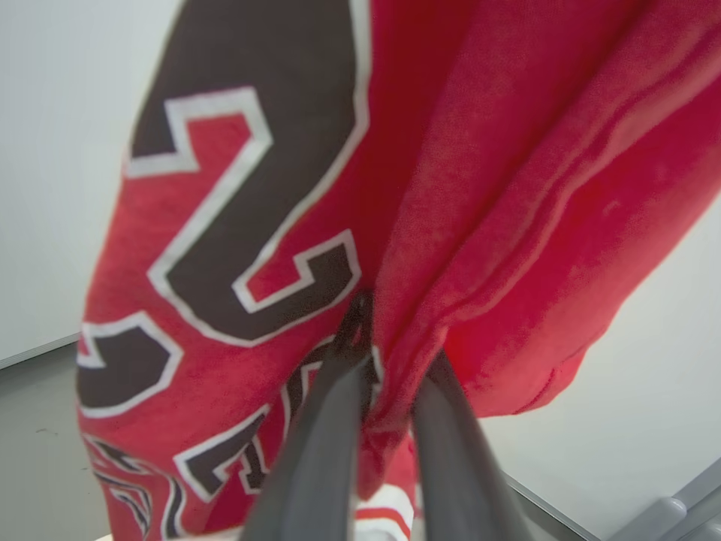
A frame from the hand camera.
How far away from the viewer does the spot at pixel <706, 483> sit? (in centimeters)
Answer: 48.9
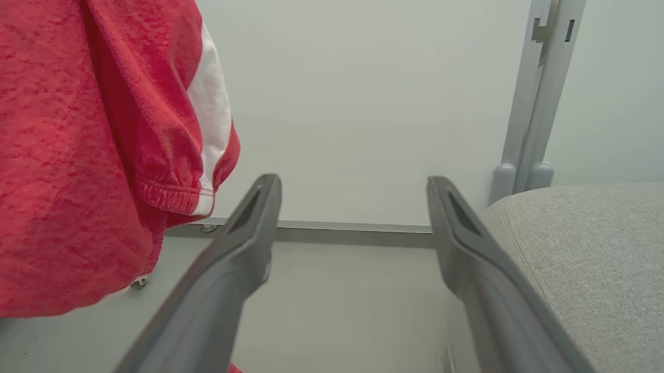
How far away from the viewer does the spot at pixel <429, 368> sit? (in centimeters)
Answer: 60.7
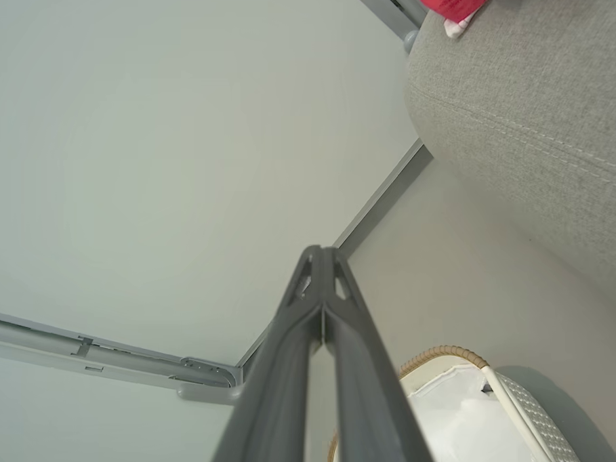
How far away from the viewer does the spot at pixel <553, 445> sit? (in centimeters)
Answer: 30.5
